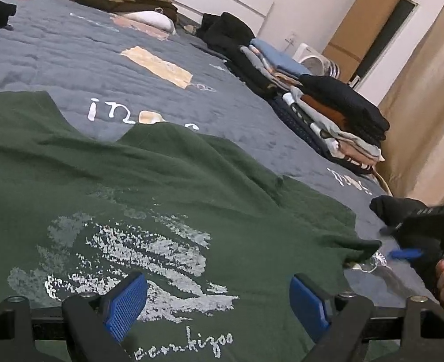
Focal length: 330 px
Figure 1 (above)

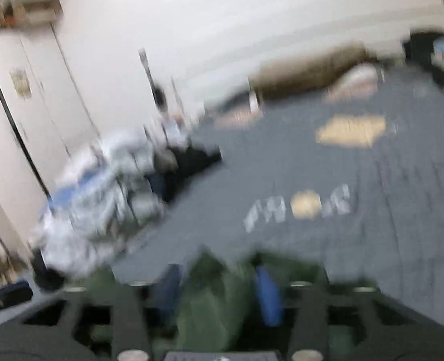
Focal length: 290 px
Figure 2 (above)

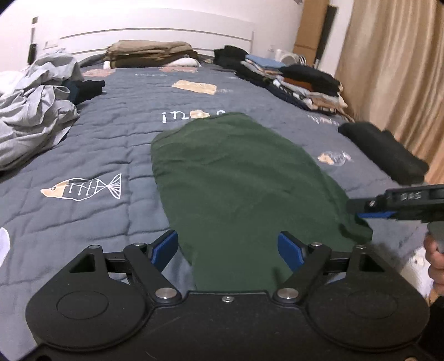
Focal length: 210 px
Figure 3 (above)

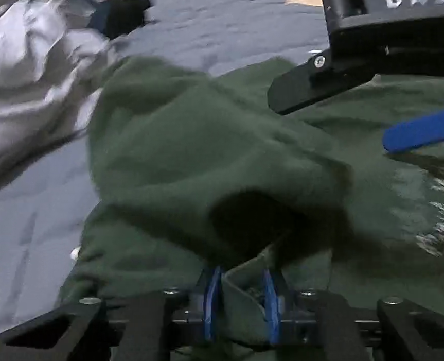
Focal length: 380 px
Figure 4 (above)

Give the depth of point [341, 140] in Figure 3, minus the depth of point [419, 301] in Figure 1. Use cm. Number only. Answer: 51.9
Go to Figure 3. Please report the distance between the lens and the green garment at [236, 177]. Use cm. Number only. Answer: 28.8
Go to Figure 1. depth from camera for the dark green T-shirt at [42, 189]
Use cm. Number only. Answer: 23.2
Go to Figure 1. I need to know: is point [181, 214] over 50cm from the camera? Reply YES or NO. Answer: NO
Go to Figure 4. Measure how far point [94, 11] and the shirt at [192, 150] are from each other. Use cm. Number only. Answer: 33.4
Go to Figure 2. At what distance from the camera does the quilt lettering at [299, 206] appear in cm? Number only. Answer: 53.8
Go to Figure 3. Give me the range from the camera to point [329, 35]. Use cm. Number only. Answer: 144.6
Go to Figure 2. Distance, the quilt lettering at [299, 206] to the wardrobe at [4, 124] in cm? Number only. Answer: 216.0
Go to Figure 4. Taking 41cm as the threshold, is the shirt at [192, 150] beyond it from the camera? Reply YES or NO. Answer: NO
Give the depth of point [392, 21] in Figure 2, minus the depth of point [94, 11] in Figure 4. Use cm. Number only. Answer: 87.4
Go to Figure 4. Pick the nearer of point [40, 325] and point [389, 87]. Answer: point [40, 325]
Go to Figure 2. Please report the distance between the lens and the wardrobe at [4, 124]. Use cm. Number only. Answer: 172.5
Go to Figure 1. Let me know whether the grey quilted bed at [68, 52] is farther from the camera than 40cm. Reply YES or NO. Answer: YES
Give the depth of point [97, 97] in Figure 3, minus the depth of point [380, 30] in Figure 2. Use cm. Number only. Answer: -75.6
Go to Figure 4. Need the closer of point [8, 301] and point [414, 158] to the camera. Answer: point [8, 301]
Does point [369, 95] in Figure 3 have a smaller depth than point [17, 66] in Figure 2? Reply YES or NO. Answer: YES
